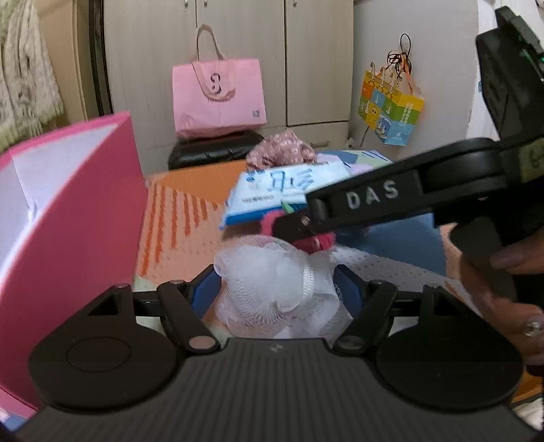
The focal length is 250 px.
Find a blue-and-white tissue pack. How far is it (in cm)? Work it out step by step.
Location: (259, 192)
Endpoints: (226, 202), (351, 172)
Size in the image = sqrt((351 - 226)^2 + (202 - 172)^2) = 129 px
Physical size ≈ 12.0 cm
Distance = focal length * physical size / size in the image = 250 * 12.0 / 129 = 23.3 cm
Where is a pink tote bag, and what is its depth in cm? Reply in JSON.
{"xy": [218, 97], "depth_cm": 78.5}
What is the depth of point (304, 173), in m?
0.236
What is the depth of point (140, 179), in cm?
27.2
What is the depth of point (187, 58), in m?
0.769
